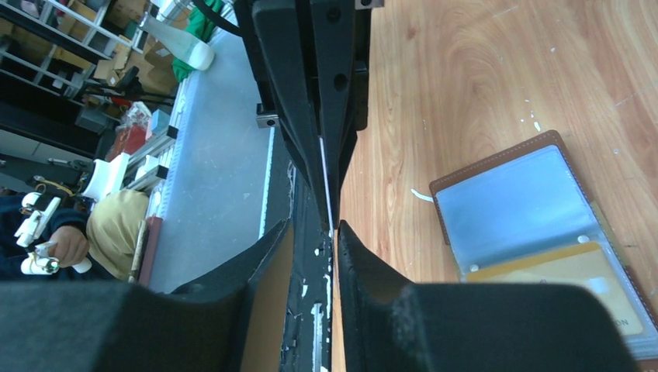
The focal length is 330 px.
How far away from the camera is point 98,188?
2.979 ft

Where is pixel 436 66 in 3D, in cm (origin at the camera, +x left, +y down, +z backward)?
(-11.7, -12.5, -35.3)

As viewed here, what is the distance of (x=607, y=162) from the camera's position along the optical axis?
225mm

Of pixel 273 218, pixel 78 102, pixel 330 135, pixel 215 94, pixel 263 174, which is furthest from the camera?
pixel 78 102

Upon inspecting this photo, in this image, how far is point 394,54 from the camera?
0.402 meters

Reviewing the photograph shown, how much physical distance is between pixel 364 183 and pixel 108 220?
2.301 ft

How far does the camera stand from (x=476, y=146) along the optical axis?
0.293m

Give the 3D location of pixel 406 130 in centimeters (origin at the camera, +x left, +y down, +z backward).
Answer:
(-8.4, -5.6, -35.2)

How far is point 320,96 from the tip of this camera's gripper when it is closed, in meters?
0.073

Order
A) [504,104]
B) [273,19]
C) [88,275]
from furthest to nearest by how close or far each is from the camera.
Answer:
1. [88,275]
2. [504,104]
3. [273,19]

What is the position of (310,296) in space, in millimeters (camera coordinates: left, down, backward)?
(17, 122, -363)

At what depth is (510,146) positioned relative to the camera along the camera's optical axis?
272mm

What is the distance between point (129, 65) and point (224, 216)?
3.777 m

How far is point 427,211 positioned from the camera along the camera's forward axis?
0.994 feet

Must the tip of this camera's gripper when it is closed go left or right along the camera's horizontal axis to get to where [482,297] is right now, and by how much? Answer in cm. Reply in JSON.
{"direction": "right", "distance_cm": 2.1}

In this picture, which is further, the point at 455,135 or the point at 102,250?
the point at 102,250

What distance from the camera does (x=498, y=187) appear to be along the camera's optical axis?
25.3 cm

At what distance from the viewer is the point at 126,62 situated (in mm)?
3640

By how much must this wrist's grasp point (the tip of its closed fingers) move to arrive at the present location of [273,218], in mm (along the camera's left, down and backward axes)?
(64, 27, -297)

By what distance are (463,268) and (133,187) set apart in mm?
839

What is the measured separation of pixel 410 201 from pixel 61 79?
5110mm

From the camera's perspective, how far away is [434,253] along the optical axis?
286mm

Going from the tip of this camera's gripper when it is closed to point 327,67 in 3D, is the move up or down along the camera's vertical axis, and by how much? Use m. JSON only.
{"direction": "up", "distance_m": 0.080}

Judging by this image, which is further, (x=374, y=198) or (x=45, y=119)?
(x=45, y=119)

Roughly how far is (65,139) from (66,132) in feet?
0.348

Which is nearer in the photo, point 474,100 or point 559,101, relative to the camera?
point 559,101

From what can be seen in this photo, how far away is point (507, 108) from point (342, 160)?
167mm
